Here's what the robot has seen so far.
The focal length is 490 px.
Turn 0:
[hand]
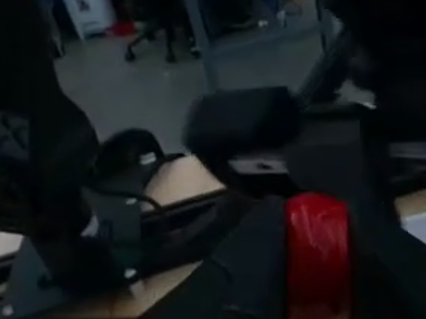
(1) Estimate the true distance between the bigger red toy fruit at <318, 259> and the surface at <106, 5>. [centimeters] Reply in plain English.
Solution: It comes to 426 cm.
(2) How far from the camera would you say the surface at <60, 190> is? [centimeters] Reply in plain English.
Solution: About 41 cm from the camera.
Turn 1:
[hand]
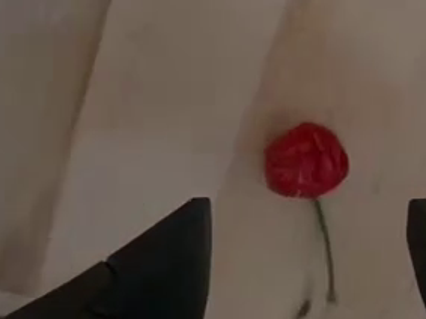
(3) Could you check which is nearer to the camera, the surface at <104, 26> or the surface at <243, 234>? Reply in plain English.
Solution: The surface at <104, 26> is nearer the lens.
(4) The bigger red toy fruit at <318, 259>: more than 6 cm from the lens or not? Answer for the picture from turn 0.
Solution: yes
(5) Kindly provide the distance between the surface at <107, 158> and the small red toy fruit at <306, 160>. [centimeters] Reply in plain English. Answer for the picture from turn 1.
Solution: ~6 cm
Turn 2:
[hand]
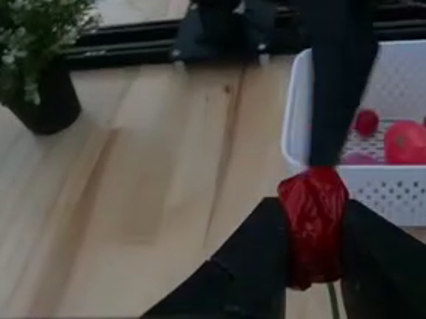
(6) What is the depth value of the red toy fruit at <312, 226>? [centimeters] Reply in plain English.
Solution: Maybe 10 cm.
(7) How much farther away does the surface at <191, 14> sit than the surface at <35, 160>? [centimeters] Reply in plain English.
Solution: Around 9 cm deeper.
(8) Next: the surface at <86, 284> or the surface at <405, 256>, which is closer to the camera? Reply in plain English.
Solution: The surface at <405, 256> is closer to the camera.
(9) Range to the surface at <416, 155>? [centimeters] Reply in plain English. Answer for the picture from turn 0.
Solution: Somewhere near 15 cm.
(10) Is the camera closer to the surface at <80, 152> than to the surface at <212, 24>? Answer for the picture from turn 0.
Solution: yes
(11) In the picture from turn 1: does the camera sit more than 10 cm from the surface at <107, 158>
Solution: yes
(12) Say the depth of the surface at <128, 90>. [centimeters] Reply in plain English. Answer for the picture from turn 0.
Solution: Estimated at 299 cm.
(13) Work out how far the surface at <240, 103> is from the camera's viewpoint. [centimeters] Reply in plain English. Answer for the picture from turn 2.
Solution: Maybe 55 cm.
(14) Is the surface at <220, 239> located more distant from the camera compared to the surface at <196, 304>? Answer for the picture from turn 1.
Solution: yes
